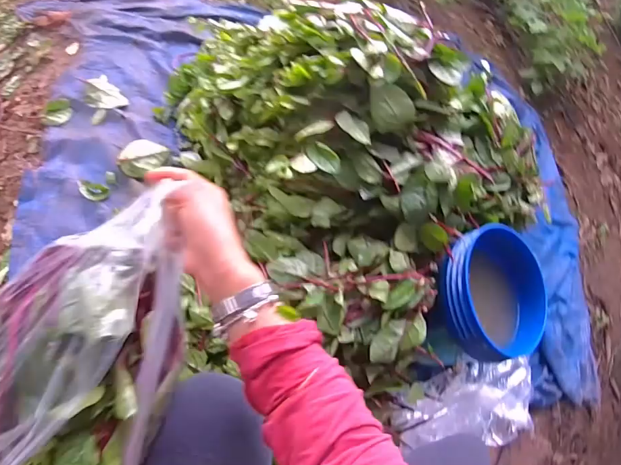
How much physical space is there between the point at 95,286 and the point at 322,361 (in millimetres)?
203

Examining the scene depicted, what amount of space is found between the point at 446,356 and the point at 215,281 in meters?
0.680

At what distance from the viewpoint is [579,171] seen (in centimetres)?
181.2

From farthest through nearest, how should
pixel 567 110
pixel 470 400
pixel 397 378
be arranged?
pixel 567 110 → pixel 470 400 → pixel 397 378

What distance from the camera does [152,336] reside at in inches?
13.76

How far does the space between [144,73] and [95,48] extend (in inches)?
7.43

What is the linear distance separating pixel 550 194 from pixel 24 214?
6.394ft

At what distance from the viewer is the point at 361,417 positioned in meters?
0.311

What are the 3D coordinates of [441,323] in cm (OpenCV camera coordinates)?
(28.5, 19.1, 84.6)

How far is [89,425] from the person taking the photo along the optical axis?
319mm

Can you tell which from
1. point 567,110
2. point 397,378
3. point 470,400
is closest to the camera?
point 397,378

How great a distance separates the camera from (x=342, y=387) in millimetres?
323

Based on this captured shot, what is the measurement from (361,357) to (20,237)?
778 mm

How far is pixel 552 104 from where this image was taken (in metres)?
1.932

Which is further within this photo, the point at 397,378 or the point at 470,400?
the point at 470,400

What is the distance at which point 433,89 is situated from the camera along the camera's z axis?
81.6cm

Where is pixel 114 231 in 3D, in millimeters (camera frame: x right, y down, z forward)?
(-189, 0, 371)

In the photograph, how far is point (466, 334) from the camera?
0.799 m

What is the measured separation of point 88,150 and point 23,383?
0.716 metres

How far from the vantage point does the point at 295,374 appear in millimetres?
322

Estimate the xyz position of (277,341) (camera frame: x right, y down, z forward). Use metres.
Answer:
(-0.024, 0.087, 0.325)

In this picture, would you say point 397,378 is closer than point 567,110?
Yes
